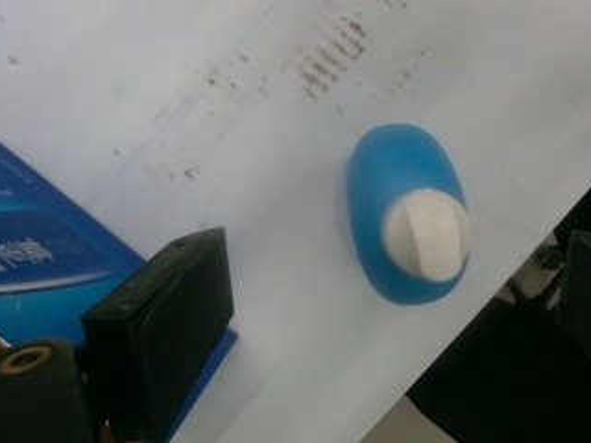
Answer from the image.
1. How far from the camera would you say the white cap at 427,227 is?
14.1 cm
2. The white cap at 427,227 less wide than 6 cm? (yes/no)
yes
